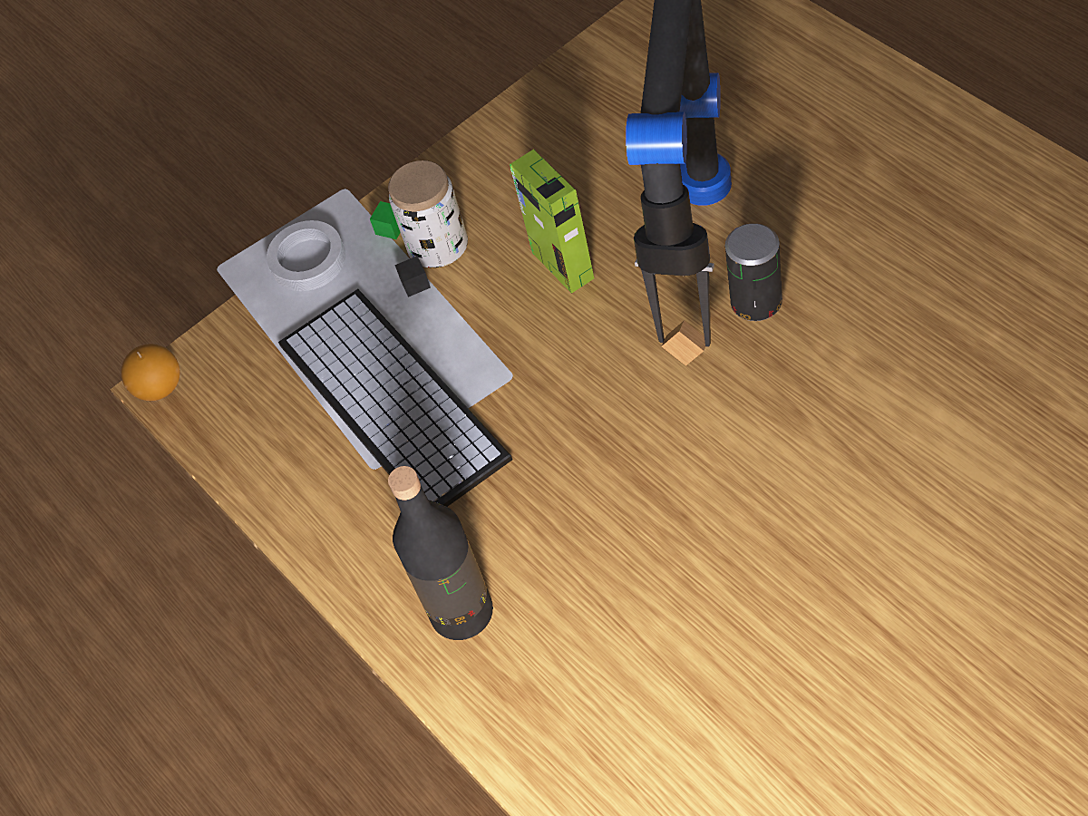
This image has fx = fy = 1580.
Give me the range from the camera to the point at x=297, y=520.
A. 783 centimeters
B. 392 centimeters
C. 196 centimeters
D. 98 centimeters
C
Report the point-to-point distance between the keyboard seen at x=393, y=399 and the point at x=396, y=363.
A. 5 centimeters
B. 3 centimeters
A
Work out how far the cube seen at x=412, y=276 is from the camera's viewpoint.
A. 210 centimeters
B. 363 centimeters
A
So how far away from us is the keyboard seen at x=393, y=399 in this picture?
A. 114 centimeters
B. 202 centimeters
B
What distance separates the bottle seen at x=439, y=560 from the camera?
A. 113 centimeters
B. 168 centimeters
B
What distance separates the point at x=717, y=799 from the camera?
A. 168 centimeters
B. 92 centimeters
C. 50 centimeters
D. 27 centimeters
A
